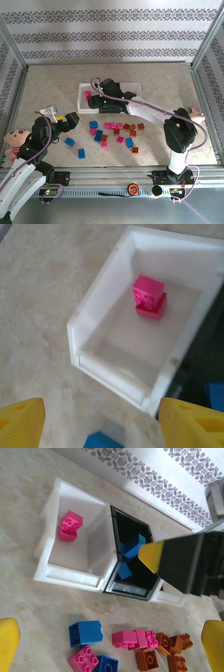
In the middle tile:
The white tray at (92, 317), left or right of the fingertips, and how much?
1.1 cm to the left.
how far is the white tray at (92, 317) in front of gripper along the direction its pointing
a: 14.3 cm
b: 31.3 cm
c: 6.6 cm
a
